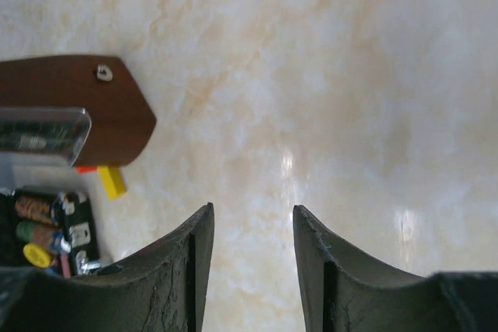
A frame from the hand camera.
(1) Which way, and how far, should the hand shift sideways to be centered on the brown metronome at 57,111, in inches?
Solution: Left by 6.9 in.
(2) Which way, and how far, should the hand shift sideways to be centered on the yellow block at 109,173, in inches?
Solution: Left by 7.3 in.
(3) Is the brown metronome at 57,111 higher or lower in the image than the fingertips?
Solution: Higher.
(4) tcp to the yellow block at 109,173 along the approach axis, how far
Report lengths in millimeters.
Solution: 159 mm.
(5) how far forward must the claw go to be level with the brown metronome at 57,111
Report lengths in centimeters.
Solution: 13.0 cm.
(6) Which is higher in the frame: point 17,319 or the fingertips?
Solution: The fingertips.
